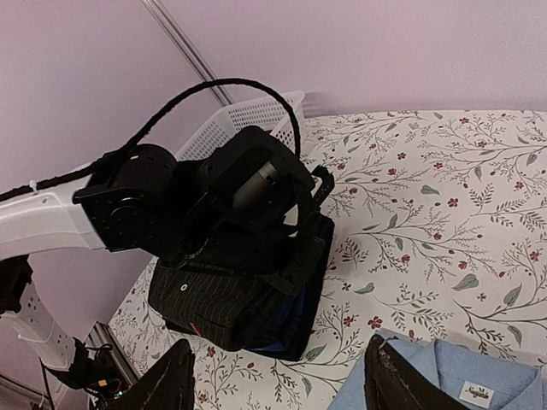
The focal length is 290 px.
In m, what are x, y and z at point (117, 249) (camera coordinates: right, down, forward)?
(-0.126, 0.037, 0.208)

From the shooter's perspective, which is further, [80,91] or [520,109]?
[80,91]

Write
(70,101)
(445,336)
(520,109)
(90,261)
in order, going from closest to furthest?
(445,336) → (520,109) → (70,101) → (90,261)

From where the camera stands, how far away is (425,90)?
19.62 inches

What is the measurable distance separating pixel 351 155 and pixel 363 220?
16.4 cm

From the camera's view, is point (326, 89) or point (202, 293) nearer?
point (202, 293)

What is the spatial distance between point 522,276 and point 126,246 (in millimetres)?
406

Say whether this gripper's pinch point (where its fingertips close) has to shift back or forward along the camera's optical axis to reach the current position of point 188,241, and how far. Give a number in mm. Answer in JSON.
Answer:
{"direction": "forward", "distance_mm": 132}

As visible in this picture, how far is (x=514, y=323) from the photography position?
221 millimetres

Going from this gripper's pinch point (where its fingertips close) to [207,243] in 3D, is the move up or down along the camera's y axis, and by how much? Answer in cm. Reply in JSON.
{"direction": "up", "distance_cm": 2.0}

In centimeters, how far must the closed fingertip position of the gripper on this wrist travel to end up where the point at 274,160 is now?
13.5

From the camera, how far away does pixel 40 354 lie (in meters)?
0.32

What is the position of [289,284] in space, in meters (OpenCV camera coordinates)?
(0.015, 0.083, 0.290)

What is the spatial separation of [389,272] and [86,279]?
0.68 metres

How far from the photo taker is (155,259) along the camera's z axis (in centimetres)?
67.0

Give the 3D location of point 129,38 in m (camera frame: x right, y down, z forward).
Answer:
(-0.380, -0.430, 0.613)

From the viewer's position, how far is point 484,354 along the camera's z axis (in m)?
0.20

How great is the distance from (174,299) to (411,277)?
300 millimetres

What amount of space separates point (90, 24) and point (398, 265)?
0.83 meters

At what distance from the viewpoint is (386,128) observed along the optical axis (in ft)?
1.78

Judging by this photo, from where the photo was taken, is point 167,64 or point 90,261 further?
point 167,64

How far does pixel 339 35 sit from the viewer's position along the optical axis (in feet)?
1.66

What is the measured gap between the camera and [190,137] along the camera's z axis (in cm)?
80.4

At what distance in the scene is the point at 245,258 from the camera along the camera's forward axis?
25.6 cm

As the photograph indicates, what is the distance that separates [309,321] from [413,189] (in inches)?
9.86

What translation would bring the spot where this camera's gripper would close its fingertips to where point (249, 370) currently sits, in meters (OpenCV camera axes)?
(-0.037, 0.179, 0.265)

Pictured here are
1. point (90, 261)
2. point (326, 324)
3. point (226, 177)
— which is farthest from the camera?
point (90, 261)
